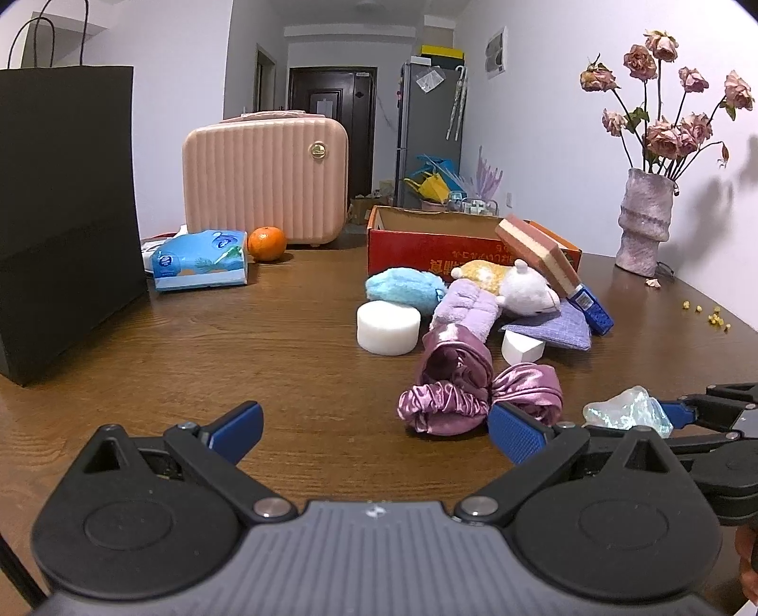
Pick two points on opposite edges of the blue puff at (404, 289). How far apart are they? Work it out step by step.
Physical size: about 3.7 cm
Edges: (401, 303), (411, 268)
Apparent size = sqrt((411 - 401)^2 + (303 - 268)^2) = 36 px
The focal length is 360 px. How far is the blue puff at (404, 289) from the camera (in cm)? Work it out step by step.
Depth = focal length * physical size / apparent size = 360 * 3.7 / 36 = 37.0 cm
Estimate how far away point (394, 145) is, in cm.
445.9
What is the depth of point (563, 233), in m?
1.36
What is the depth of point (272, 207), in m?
0.58
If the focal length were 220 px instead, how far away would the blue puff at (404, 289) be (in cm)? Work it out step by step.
Depth = focal length * physical size / apparent size = 220 * 3.7 / 36 = 22.6 cm
